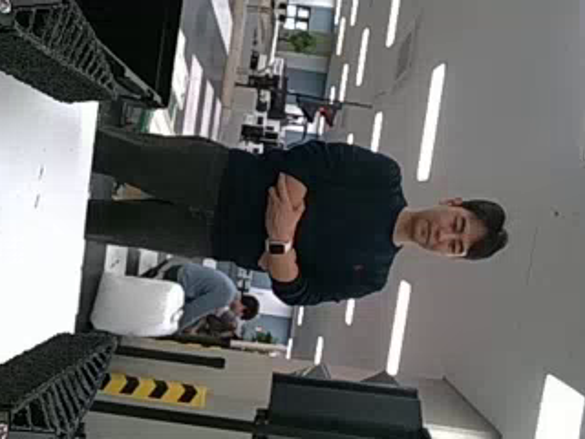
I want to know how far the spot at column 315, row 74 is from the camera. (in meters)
9.0 metres

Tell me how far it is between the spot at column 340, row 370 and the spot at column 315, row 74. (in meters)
7.4 metres

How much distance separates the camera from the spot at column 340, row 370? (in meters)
3.1 metres

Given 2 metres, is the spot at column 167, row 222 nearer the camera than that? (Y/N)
Y

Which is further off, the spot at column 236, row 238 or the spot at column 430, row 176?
The spot at column 430, row 176

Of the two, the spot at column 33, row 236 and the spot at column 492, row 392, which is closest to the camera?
The spot at column 33, row 236

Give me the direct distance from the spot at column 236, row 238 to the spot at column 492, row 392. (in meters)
2.5 metres

